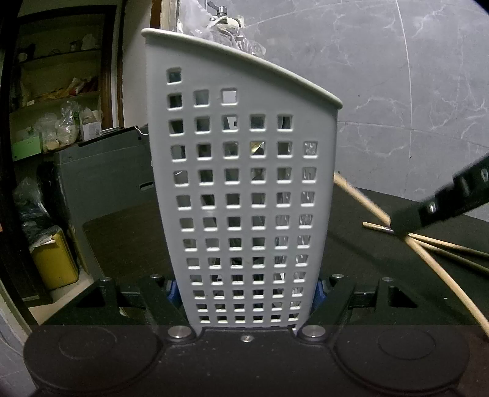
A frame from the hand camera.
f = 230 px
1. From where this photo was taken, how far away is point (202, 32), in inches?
About 15.1 inches.
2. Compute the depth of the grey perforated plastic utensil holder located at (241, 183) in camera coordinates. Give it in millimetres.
About 81 millimetres.
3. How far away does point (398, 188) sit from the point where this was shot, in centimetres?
About 40.0 centimetres.
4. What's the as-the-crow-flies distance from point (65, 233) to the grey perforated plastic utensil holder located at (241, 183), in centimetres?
About 159.3 centimetres.
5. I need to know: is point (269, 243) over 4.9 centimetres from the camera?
Yes.
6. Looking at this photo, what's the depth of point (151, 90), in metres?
About 0.066 metres.
